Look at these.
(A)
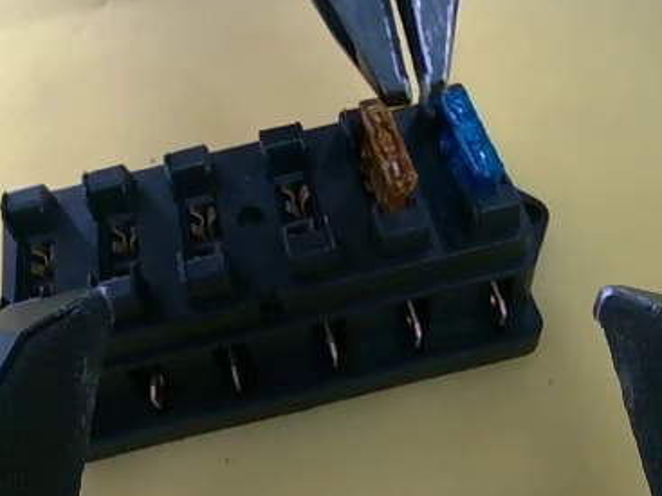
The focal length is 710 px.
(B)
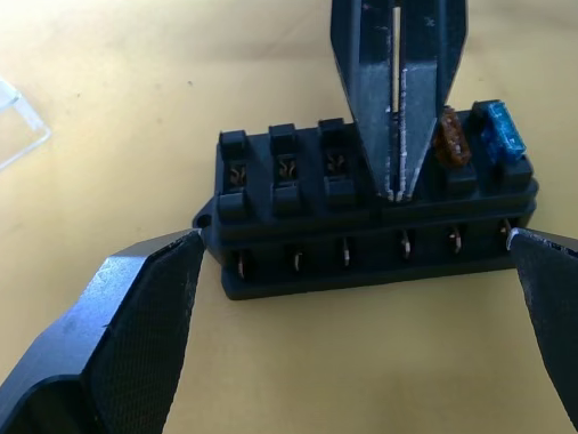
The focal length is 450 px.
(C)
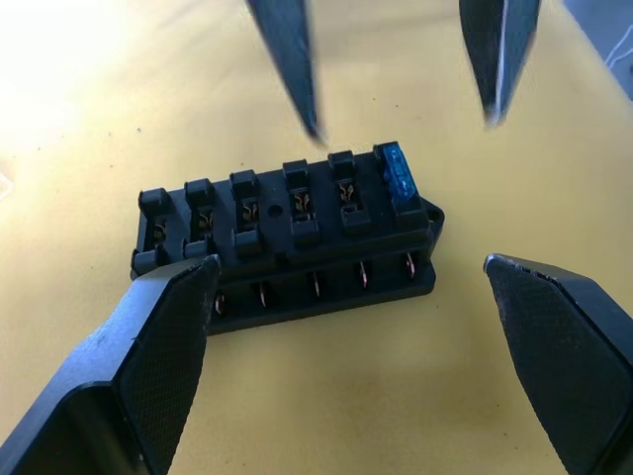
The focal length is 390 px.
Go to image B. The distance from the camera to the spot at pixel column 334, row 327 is 13.2cm.
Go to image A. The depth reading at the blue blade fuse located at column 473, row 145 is 12.0cm.
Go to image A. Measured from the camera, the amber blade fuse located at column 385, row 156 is 11.9cm away.
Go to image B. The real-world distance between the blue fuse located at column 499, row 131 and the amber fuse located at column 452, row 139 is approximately 1.3cm.
